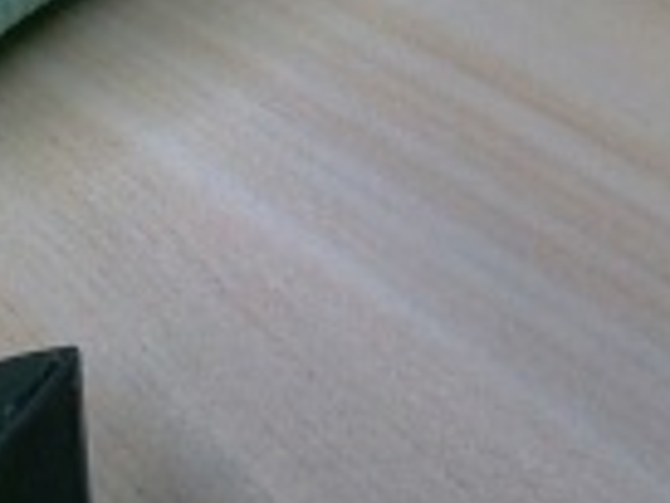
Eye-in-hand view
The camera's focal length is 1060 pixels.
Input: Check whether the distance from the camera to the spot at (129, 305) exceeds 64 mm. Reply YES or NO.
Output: YES
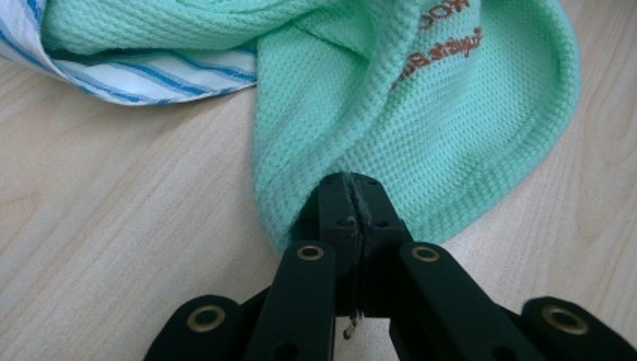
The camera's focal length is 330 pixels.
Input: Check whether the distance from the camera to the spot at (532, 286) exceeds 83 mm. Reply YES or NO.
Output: YES
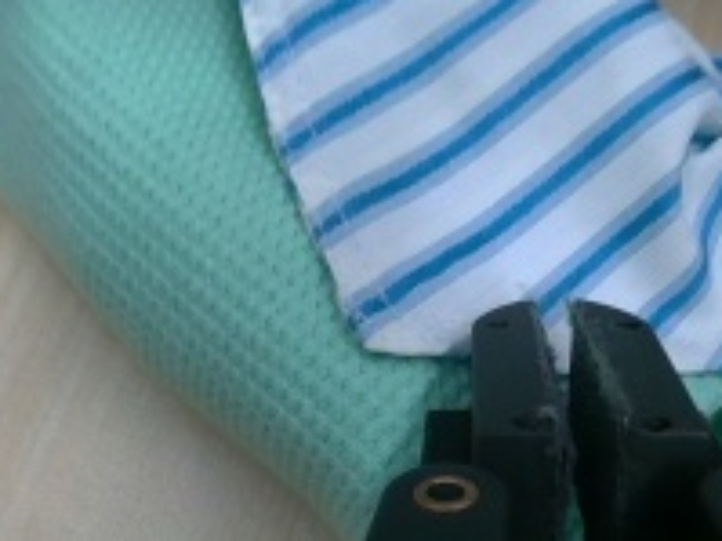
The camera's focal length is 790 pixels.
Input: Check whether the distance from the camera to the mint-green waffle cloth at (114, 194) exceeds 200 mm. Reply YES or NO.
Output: NO
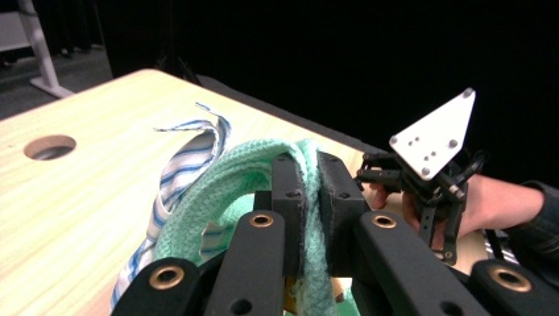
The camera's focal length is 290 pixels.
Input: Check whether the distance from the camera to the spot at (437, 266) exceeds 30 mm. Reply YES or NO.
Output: YES
